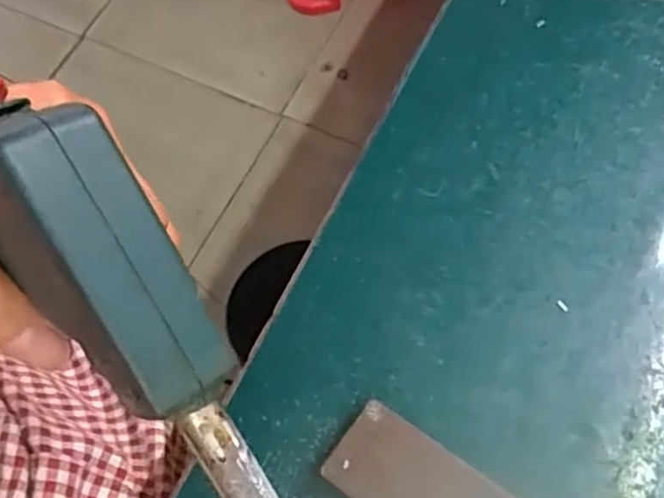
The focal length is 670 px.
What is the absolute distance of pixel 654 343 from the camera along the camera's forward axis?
0.266m

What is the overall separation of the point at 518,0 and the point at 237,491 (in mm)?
281

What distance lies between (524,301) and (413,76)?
124 millimetres

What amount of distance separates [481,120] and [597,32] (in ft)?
0.270

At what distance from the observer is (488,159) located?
308 millimetres

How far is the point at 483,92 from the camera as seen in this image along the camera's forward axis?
322mm

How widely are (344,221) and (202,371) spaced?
136 millimetres

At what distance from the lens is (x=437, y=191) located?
304 mm

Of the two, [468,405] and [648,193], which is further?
[648,193]

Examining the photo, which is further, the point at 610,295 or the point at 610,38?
the point at 610,38

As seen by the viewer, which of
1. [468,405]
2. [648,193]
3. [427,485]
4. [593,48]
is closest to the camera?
[427,485]

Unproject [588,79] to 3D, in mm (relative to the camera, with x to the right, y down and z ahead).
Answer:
(125, -82, 318)

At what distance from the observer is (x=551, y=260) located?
28.7 centimetres

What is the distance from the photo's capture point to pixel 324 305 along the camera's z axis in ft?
0.949

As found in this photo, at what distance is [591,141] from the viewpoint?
1.010ft

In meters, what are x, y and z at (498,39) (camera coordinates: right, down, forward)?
(0.084, -0.105, 0.336)

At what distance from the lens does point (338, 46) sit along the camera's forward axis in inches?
46.12

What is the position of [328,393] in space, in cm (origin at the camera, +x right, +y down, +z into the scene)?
(-0.1, 5.9, 27.5)

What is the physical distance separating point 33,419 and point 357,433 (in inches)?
7.38

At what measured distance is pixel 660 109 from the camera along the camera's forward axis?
310 mm

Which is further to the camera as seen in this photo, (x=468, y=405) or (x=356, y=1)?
(x=356, y=1)

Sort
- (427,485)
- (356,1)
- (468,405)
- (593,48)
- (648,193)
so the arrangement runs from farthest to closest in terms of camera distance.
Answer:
(356,1) → (593,48) → (648,193) → (468,405) → (427,485)

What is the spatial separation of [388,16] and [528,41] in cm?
95.9
